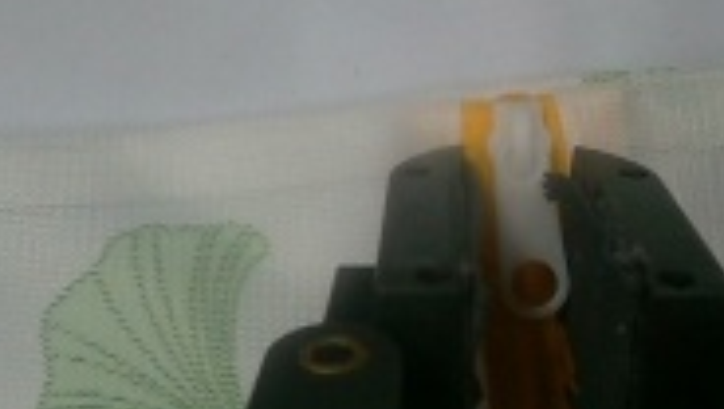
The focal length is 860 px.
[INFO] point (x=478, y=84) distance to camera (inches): 5
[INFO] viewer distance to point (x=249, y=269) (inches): 5
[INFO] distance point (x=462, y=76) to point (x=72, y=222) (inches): 2
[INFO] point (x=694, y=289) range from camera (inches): 3
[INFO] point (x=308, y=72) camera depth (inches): 5
